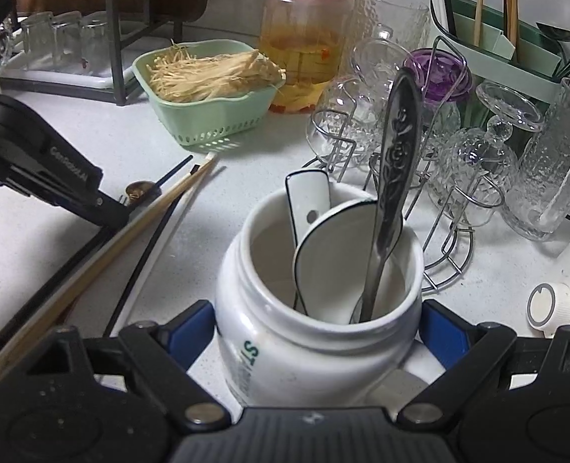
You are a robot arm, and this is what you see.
As far as I can tell, point [435, 106] is 252 mm from the camera.
The direct distance between point [435, 106] and point [145, 63] works out to 299 mm.
The estimated depth of point [264, 87] from the camera is 325 mm.
